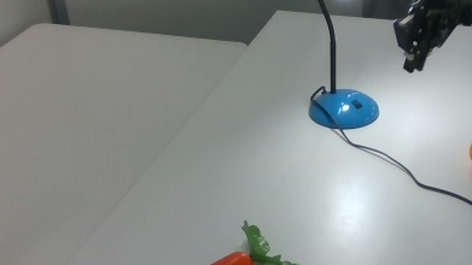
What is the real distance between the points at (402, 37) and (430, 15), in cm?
5.9
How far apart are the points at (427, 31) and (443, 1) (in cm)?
6.5
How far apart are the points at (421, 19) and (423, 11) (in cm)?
1.5
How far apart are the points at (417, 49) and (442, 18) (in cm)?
6.5
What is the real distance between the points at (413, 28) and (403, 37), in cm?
3.1
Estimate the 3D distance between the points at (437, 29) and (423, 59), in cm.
6.1
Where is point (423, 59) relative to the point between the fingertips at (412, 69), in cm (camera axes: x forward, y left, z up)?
-1.6, -1.6, 1.4
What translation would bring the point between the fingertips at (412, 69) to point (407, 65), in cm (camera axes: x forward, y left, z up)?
-2.3, 1.3, 0.2
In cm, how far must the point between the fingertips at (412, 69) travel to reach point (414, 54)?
4.5
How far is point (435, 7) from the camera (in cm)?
117.8
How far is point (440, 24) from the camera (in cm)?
122.6
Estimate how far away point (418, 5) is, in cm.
119.0
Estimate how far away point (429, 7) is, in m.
1.181
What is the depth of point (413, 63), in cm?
126.5
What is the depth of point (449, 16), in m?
1.250
